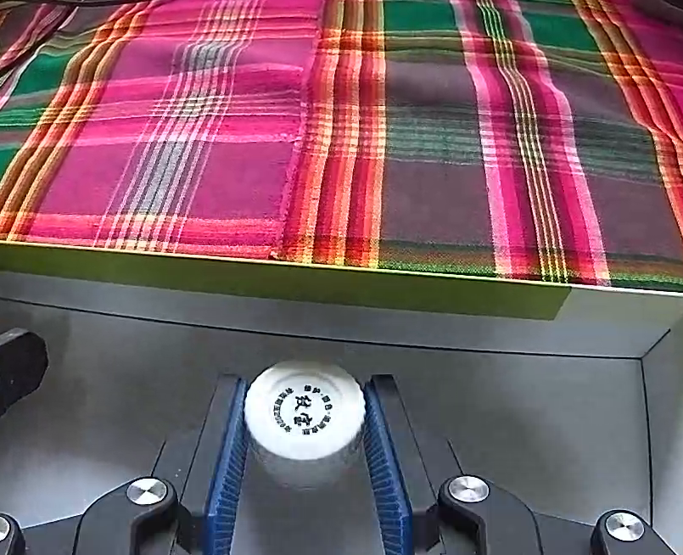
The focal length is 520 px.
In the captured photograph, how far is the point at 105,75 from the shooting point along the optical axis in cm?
22.0

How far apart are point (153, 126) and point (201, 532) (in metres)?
0.17

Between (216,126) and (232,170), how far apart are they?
2.7cm

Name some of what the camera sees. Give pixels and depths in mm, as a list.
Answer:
- small white round jar (304, 430): 108 mm

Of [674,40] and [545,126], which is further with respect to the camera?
[674,40]

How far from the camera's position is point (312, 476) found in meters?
0.11

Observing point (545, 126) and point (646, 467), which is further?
point (545, 126)

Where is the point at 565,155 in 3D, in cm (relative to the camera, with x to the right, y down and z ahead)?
(8.6, -4.5, 18.2)

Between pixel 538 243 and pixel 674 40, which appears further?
pixel 674 40

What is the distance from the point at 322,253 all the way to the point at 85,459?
0.09 m

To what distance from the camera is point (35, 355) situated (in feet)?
0.41

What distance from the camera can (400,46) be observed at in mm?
221

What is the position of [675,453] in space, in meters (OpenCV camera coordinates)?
(0.085, 0.045, 0.107)

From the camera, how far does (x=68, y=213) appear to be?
0.17 metres

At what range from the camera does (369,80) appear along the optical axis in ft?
0.68

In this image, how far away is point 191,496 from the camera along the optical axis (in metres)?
0.08

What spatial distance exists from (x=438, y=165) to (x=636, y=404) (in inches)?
4.10

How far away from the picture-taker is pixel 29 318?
5.86 inches
